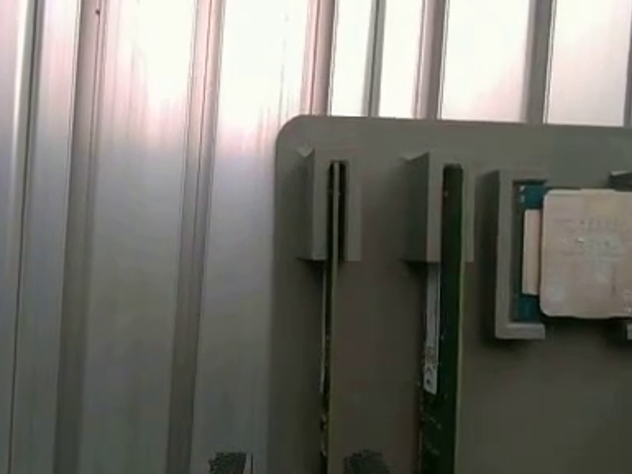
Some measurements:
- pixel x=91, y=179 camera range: 222 mm
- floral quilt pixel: Not in view
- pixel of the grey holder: x=383, y=361
